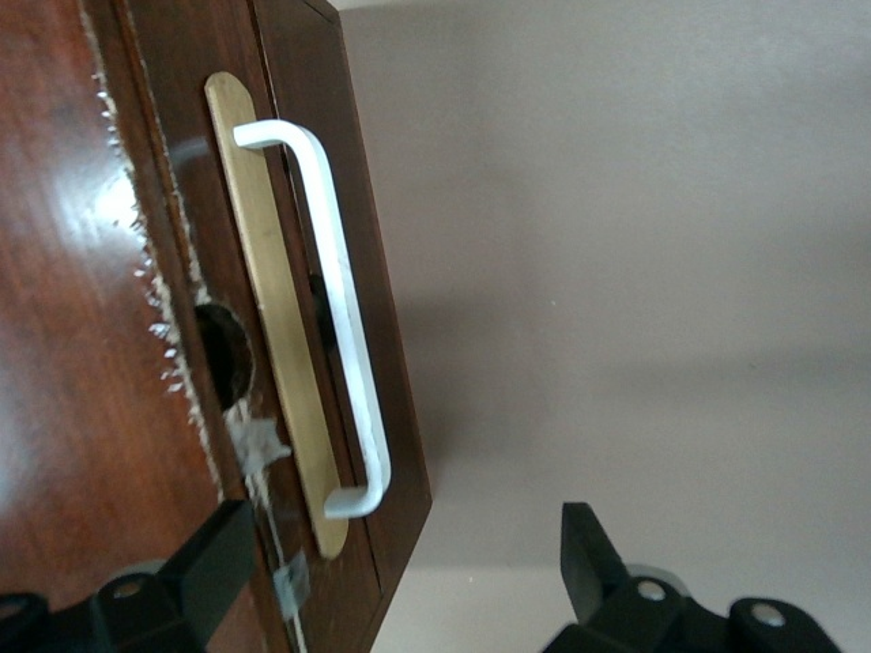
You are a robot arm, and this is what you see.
Check: the white handle lies to the left of the end effector?
A. Yes B. No
A. Yes
